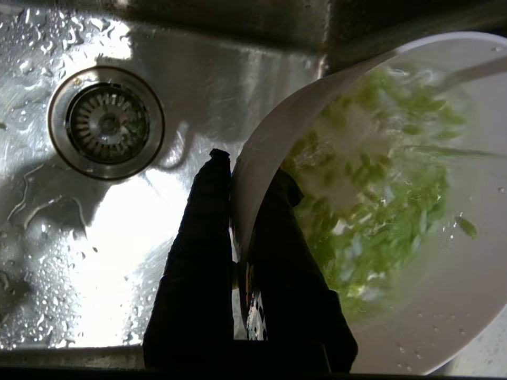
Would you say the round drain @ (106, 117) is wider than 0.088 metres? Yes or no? Yes
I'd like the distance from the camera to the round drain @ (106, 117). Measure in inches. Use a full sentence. In camera coordinates, the round drain @ (106, 117) has a depth of 14.2 inches.
